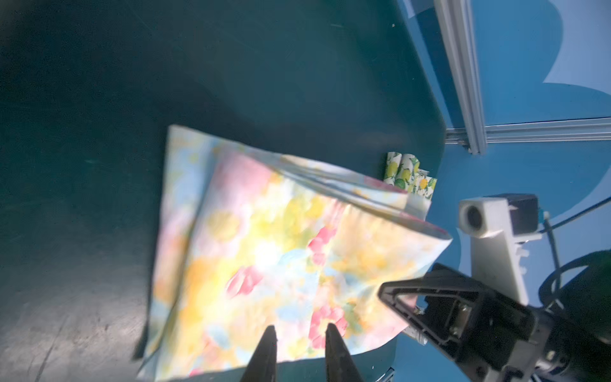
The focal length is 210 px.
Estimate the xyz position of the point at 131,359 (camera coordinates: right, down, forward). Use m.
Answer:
(-0.130, 0.108, 0.161)

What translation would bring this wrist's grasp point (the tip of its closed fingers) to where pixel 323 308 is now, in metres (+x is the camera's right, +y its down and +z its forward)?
(0.019, 0.036, 0.100)

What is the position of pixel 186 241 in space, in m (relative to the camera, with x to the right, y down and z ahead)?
(-0.087, 0.025, 0.159)

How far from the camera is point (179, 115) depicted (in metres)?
0.156

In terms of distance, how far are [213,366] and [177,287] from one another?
63mm

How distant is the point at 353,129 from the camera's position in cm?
30.9

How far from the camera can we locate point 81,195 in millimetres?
129

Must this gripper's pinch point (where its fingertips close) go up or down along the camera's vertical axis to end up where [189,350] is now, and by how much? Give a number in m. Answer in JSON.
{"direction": "down", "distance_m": 0.045}

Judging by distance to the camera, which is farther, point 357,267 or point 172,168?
point 357,267

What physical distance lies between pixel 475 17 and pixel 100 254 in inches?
21.45

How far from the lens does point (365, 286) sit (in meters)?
0.203

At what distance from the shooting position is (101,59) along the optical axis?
125 mm

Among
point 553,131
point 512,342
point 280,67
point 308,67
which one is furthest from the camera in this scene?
point 553,131

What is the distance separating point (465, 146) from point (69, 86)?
2.675 ft

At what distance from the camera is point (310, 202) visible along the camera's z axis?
0.152m

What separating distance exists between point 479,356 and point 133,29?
33.2 centimetres

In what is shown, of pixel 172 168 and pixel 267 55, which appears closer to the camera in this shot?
pixel 172 168

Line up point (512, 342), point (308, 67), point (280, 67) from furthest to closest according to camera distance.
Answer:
point (308, 67) → point (280, 67) → point (512, 342)

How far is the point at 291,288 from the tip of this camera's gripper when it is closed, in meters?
0.082

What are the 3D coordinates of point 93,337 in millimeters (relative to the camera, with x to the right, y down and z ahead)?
(-142, 83, 143)

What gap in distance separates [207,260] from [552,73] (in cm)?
65.5

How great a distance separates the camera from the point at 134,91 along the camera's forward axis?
137 mm

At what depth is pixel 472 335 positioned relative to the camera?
180 millimetres

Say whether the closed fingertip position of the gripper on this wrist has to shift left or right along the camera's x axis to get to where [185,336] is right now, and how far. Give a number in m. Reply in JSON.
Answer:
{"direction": "left", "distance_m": 0.081}

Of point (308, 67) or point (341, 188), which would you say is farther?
point (308, 67)

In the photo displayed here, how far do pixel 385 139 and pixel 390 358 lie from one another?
23.50 inches

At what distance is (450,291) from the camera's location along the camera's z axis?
191mm
